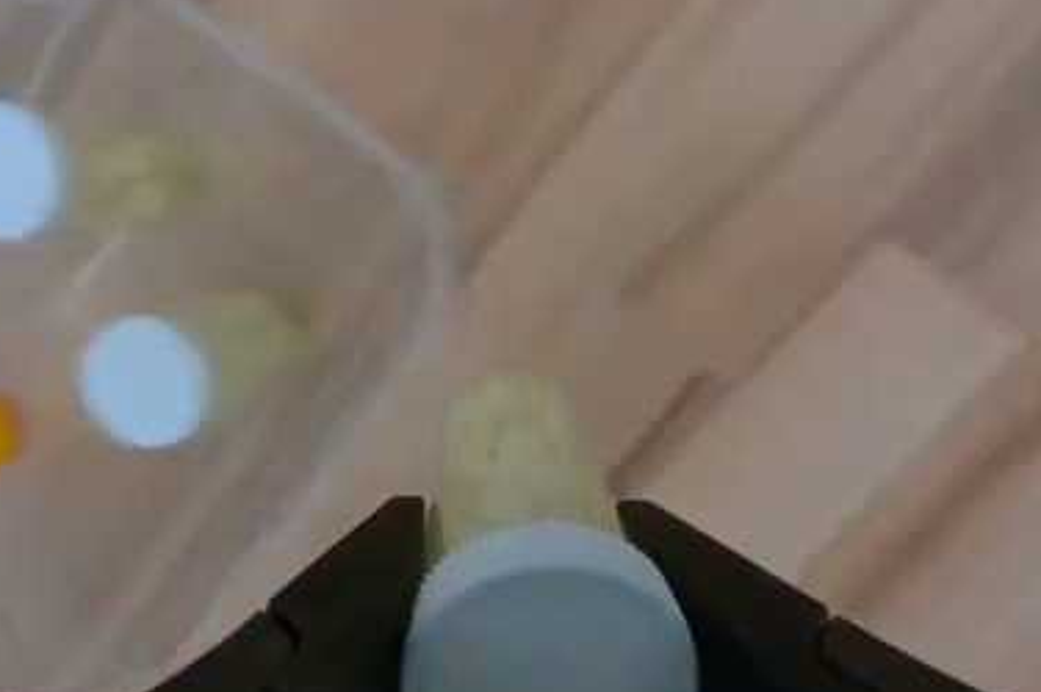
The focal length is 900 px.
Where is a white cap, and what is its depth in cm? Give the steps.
Location: (549, 674)
Edges: (402, 668), (696, 668)
Span in pixels = 696 - 402 = 294 px
Actual span: about 2.5 cm
Depth = focal length * actual span / span in pixels = 900 * 2.5 / 294 = 7.7 cm
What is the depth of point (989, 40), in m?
0.196
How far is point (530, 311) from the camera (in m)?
0.227
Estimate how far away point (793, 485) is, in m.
0.227
